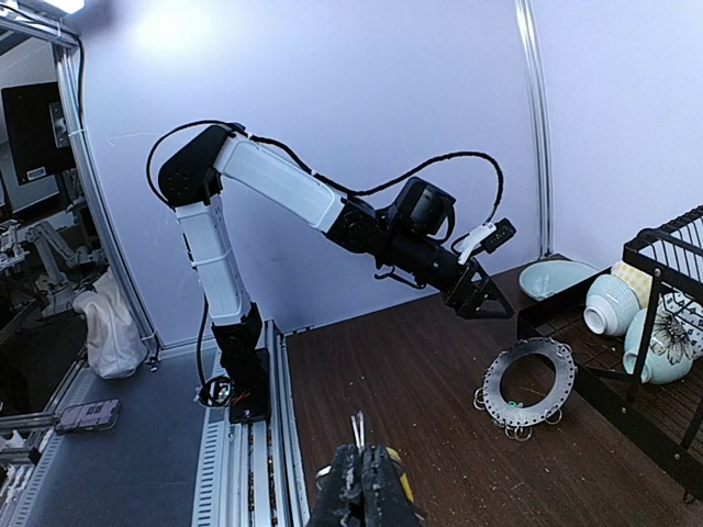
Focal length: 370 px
Point (115, 236) sits 67.9 cm from the camera.
Checking point (426, 434) against point (414, 396), the one with less depth is point (426, 434).
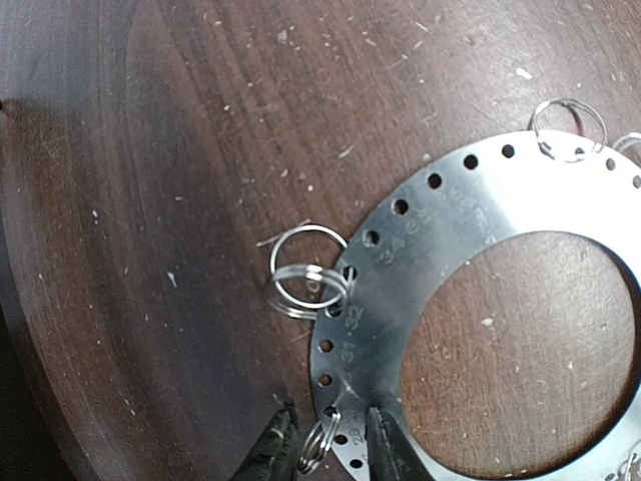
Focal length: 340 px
Point (459, 48) sits 8.3 cm from the camera.
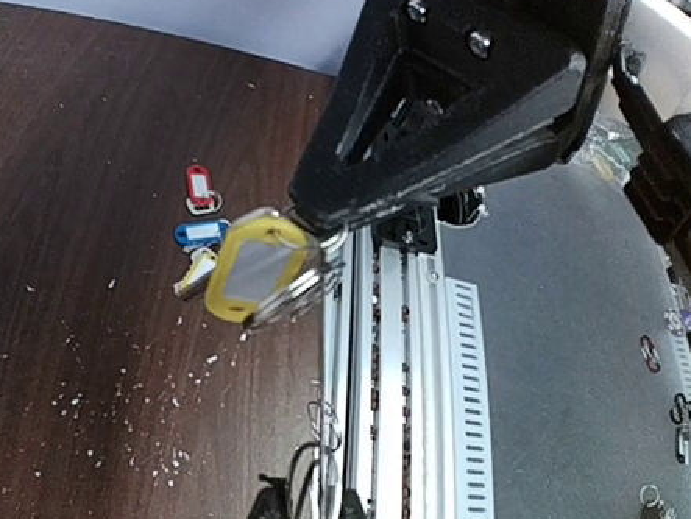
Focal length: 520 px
Point (375, 127) sits 14.4 cm from the camera.
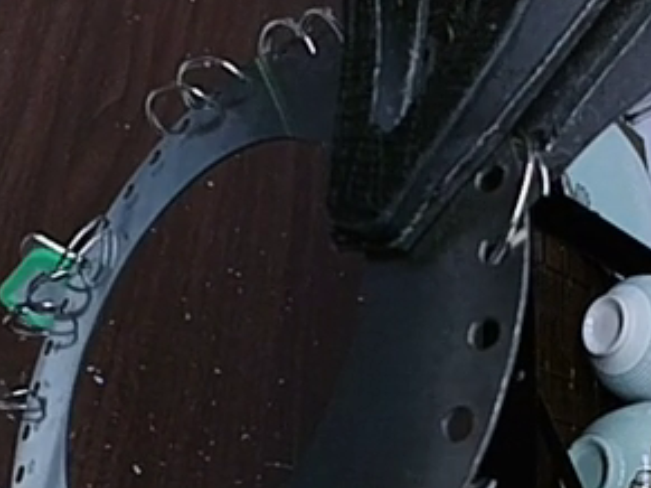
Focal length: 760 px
Point (251, 475) sits 40.8 cm from the camera.
